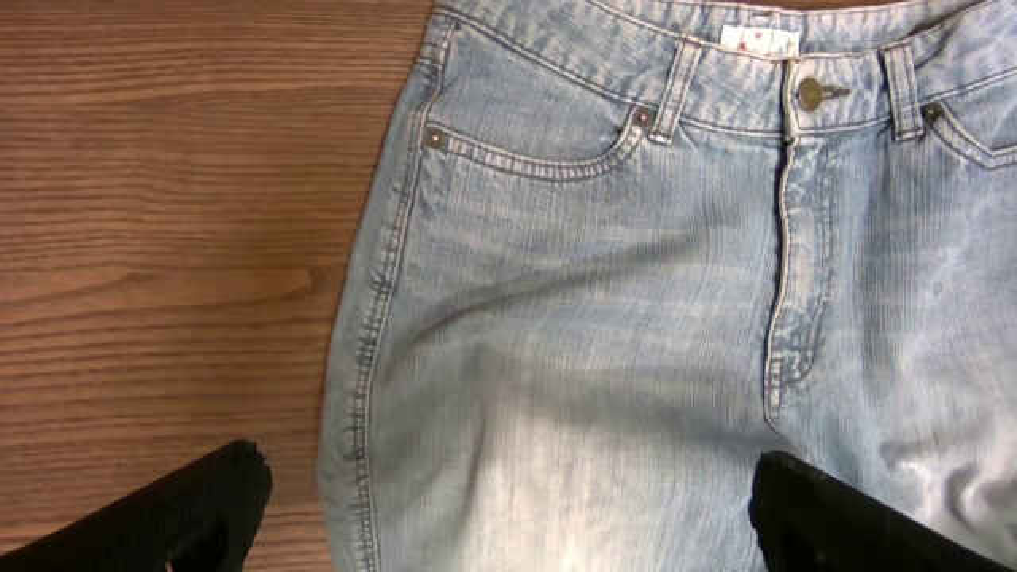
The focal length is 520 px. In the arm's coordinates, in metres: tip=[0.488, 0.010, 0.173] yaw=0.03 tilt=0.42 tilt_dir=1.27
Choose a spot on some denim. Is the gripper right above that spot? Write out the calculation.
Denim: pixel (684, 269)
Spot straight below the gripper: (460, 330)
Error right in the picture ≈ 0.123 m
Error up in the picture ≈ 0.032 m
Picture right, in the arm's axes = (cos(yaw), sin(yaw)) = (cos(0.03), sin(0.03)) = (1.000, 0.030)
Picture up, in the arm's axes = (-sin(yaw), cos(yaw)) = (-0.030, 1.000)
Move = error right * picture right + error up * picture up = 0.123 * (1.000, 0.030) + 0.032 * (-0.030, 1.000) = (0.122, 0.036) m
Target = tip + move = (0.488, 0.010) + (0.122, 0.036) = (0.610, 0.046) m
Distance to move = sqrt(0.122^2 + 0.036^2) = 0.127 m
Lined up (within 0.02 m)? 0.127 >= 0.02, so no
